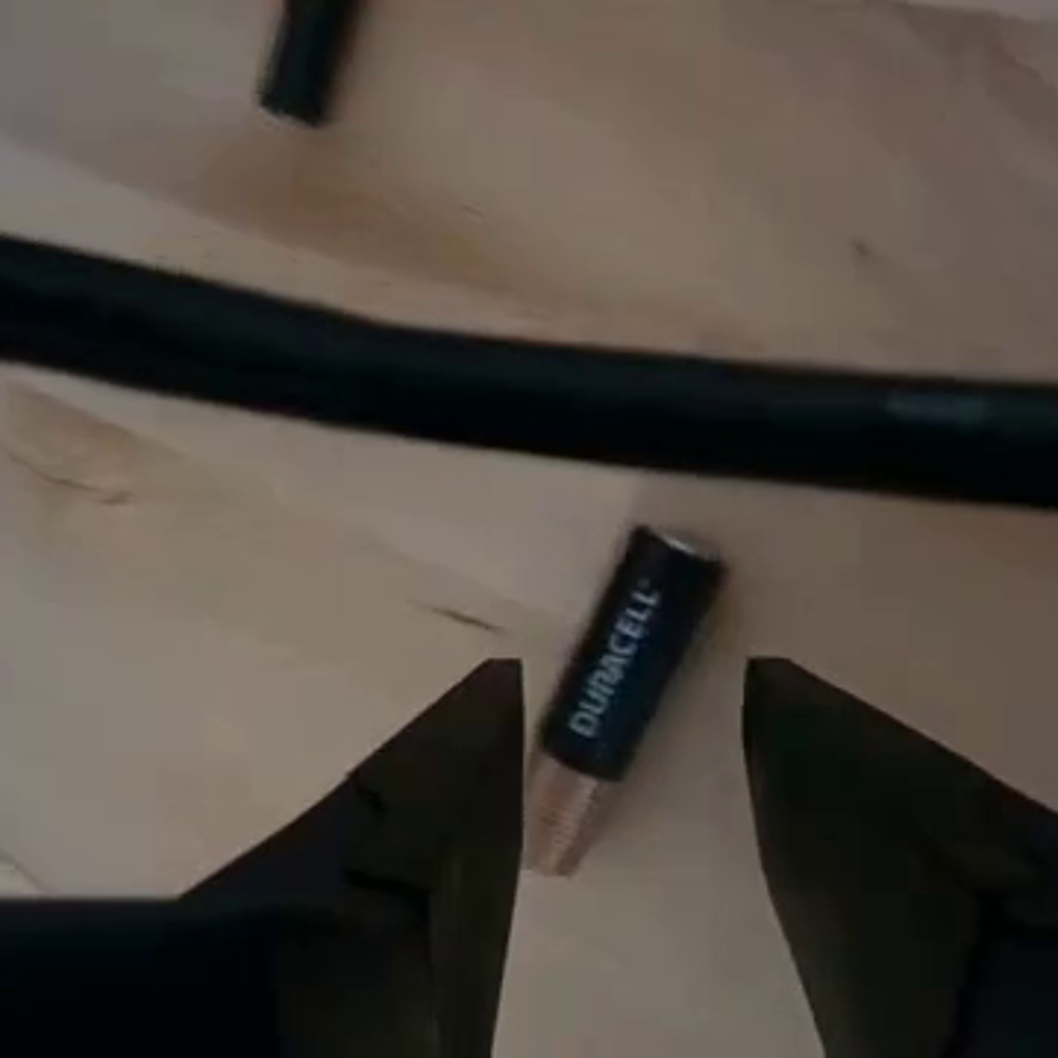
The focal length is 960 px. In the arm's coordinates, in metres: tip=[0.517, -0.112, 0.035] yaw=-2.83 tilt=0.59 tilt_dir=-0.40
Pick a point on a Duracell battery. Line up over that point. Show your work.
Duracell battery: at (653, 606)
Going straight down, the gripper lands at: (671, 687)
Gap right in the image: about -0.001 m
Gap up in the image: about 0.010 m
Image right, in the arm's axes = (cos(yaw), sin(yaw)) = (cos(-2.83), sin(-2.83)) = (-0.952, -0.307)
Image up, in the arm's axes = (-sin(yaw), cos(yaw)) = (0.307, -0.952)
Move = gap right * image right + gap up * image up = -0.001 * (-0.952, -0.307) + 0.010 * (0.307, -0.952) = (0.004, -0.009) m
New position = tip + move = (0.517, -0.112) + (0.004, -0.009) = (0.521, -0.121) m
Length of the move = sqrt(0.004^2 + (-0.009)^2) = 0.010 m
Lined up already (within 0.02 m)? 0.010 < 0.02, so yes
